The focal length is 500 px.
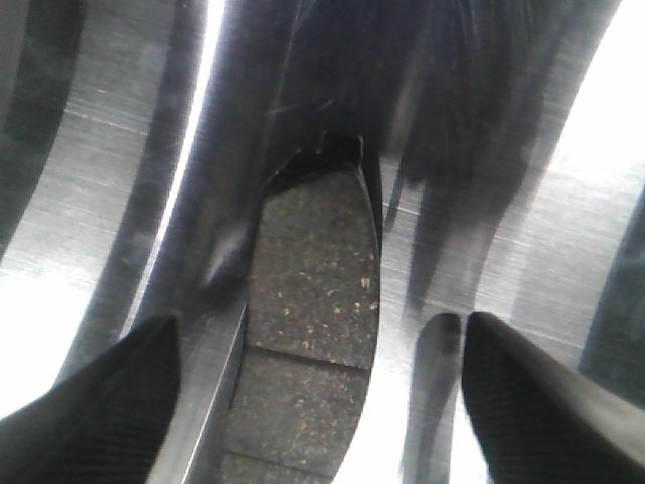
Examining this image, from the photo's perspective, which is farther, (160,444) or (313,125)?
(313,125)

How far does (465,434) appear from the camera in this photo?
155 millimetres

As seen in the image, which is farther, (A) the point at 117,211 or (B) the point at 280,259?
(A) the point at 117,211

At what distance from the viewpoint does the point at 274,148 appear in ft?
0.470

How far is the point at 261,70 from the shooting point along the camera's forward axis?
0.460ft

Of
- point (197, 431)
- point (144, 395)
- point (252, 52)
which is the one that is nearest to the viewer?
point (144, 395)

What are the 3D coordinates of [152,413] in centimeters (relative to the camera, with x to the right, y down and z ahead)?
(-3.4, 3.8, 10.1)

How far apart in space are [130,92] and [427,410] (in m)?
0.130

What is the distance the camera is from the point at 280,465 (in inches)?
4.92

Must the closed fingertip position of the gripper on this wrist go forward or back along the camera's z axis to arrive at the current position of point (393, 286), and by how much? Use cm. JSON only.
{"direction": "forward", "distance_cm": 2.6}

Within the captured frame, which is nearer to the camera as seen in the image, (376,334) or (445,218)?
(376,334)

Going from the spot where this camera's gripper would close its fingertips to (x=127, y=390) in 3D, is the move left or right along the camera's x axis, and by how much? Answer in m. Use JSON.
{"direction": "left", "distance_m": 0.035}

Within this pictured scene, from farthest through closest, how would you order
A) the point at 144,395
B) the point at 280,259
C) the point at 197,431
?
the point at 197,431
the point at 280,259
the point at 144,395

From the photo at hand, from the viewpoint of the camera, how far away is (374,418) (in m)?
0.156

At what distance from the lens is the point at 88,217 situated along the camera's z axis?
0.489ft

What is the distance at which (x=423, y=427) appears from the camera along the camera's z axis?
0.510 feet

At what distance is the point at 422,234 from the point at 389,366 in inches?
1.64

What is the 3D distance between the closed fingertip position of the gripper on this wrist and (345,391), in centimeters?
1.2

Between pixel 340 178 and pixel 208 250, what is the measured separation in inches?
2.24

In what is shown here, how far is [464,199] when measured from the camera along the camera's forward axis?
14.3 centimetres

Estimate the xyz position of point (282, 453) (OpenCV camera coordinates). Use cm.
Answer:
(-1.0, 5.7, 12.5)

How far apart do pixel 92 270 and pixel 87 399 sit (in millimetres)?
82

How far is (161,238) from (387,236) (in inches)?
2.65

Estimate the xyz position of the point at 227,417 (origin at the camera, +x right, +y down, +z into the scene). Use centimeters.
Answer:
(-2.6, 5.3, 13.8)

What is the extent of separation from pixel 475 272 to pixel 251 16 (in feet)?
0.317

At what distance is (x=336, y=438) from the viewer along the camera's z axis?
0.406 ft

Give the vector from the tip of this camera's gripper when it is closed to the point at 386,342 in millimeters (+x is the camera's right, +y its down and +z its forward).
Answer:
(19, 5, 29)
